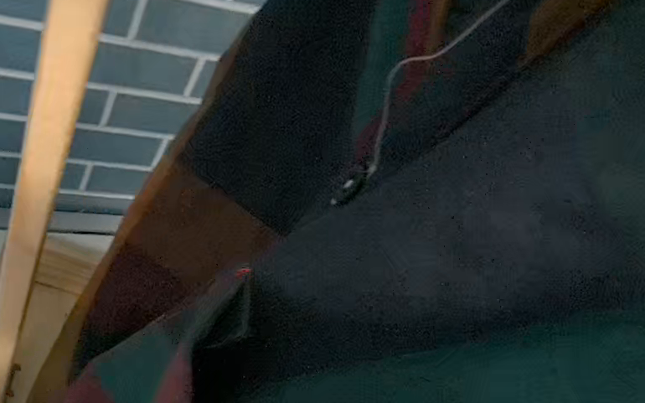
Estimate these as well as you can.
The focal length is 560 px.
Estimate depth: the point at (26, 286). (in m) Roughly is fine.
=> 0.26
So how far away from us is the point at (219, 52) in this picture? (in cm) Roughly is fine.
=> 47
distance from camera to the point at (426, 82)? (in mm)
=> 182
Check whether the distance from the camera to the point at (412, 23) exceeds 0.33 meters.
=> No
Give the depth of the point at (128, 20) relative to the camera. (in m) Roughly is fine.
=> 0.41
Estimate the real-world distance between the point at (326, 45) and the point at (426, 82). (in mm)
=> 55
